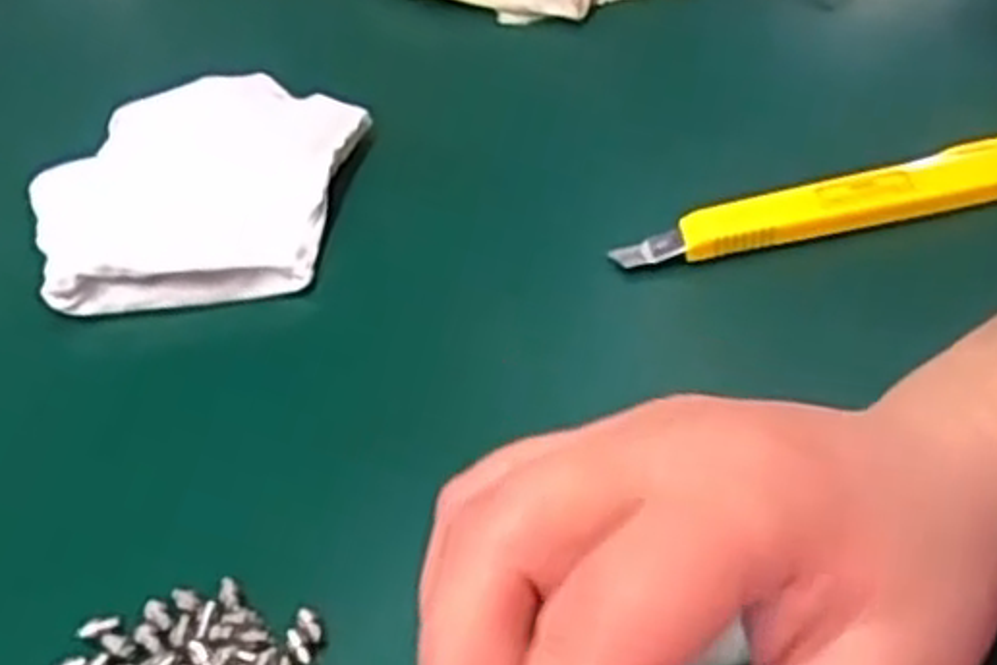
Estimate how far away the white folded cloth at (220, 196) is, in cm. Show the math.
Edge pixels: (29, 185), (355, 150)
Real size ≈ 11.3 cm
Size in the image = sqrt((355 - 29)^2 + (185 - 150)^2) = 328 px
Focal length ≈ 1230 px
Distance = focal length * real size / size in the image = 1230 * 11.3 / 328 = 42.4 cm
